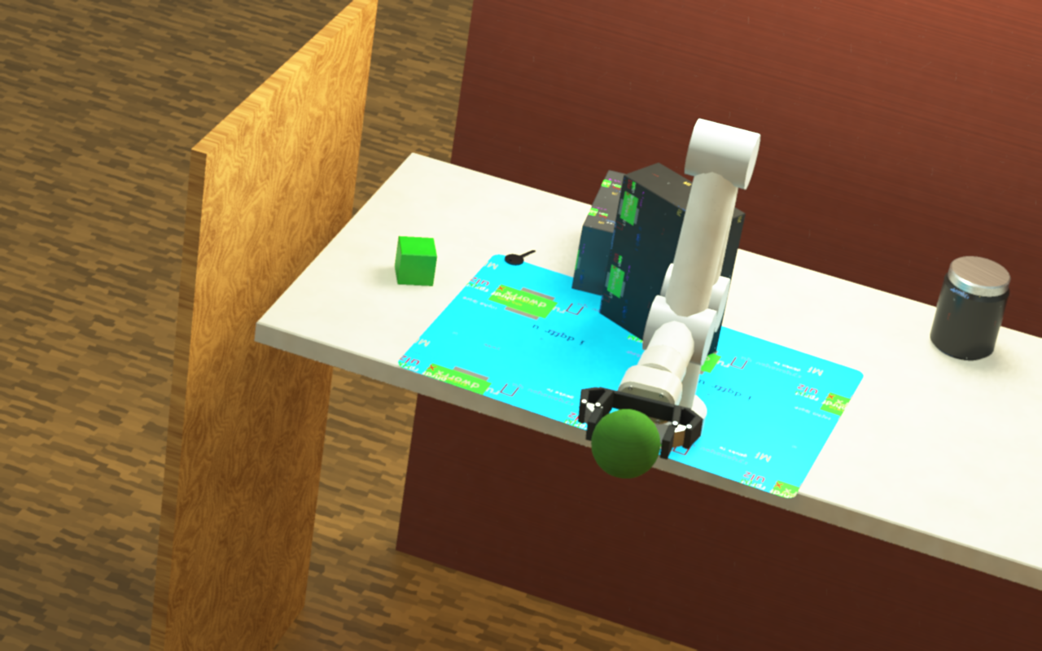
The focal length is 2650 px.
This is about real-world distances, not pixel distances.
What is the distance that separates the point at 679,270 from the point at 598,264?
408 millimetres

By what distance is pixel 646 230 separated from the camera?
318.7 centimetres

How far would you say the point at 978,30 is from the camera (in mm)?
3459

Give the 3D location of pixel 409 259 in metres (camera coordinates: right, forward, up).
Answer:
(-0.137, 3.264, 0.082)

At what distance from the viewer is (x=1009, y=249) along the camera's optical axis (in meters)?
3.59

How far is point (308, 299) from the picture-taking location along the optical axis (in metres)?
3.23

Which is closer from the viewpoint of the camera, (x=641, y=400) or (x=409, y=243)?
(x=641, y=400)

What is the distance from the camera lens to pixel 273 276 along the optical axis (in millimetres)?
3430

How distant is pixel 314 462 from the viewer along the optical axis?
12.663 feet

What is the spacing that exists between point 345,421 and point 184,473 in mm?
1161

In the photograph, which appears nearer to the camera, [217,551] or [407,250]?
[407,250]

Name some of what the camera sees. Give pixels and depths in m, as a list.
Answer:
- cube [415,260]: 3.267 m
- jar [970,308]: 3.273 m

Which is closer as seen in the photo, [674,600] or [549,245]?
[549,245]

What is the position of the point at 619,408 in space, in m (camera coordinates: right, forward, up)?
(0.104, 2.814, -0.088)

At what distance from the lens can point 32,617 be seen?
12.875ft

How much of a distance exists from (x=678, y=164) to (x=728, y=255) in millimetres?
554

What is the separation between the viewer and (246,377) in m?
3.44

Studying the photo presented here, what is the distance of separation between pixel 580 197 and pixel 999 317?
72.4cm
